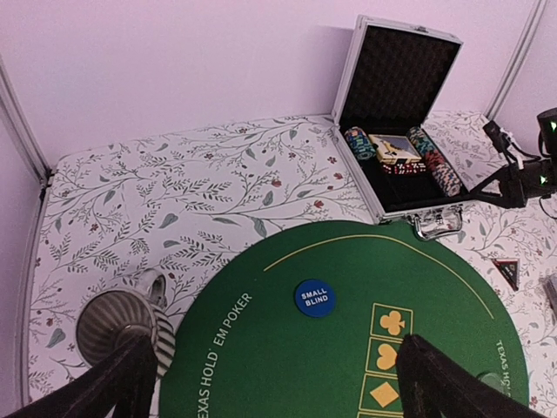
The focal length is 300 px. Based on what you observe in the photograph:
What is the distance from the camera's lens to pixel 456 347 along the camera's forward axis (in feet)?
0.994

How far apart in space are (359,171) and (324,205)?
0.087 metres

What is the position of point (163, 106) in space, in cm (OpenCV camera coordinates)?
(-19.8, -17.3, 47.8)

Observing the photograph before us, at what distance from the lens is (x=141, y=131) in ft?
1.639

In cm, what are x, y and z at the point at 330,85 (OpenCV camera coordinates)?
(10.9, -23.7, 55.2)

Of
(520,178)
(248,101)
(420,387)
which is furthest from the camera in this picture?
(248,101)

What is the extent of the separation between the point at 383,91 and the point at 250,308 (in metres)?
0.436

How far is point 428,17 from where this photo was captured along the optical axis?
464 millimetres

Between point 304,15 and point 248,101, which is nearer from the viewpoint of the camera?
point 304,15

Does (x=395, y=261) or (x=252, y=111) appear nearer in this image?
(x=395, y=261)

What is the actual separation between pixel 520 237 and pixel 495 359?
10.47 inches

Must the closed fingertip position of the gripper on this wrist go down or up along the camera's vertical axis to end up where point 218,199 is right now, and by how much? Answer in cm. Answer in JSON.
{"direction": "up", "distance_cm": 5.9}

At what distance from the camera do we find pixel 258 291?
1.126 ft

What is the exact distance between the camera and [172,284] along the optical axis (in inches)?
13.37

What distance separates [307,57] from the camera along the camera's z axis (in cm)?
48.7

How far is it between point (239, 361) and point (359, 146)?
0.382 meters

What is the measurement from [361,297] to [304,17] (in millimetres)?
438

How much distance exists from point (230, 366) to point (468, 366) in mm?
297

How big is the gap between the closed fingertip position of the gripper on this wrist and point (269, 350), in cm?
23.1

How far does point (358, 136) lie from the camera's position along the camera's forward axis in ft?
1.630

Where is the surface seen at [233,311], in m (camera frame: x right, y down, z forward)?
(-0.048, 0.122, 0.324)

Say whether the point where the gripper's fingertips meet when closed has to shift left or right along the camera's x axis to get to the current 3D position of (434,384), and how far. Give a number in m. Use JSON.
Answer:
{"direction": "right", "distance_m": 0.045}

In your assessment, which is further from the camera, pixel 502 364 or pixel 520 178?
pixel 520 178

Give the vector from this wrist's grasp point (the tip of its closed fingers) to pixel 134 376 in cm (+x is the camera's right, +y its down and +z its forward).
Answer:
(-4.6, 0.3, -1.7)

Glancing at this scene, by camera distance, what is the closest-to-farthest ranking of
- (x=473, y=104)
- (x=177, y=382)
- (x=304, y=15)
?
1. (x=177, y=382)
2. (x=304, y=15)
3. (x=473, y=104)

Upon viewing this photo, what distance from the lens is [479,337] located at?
0.309 m

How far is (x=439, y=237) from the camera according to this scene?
41.8cm
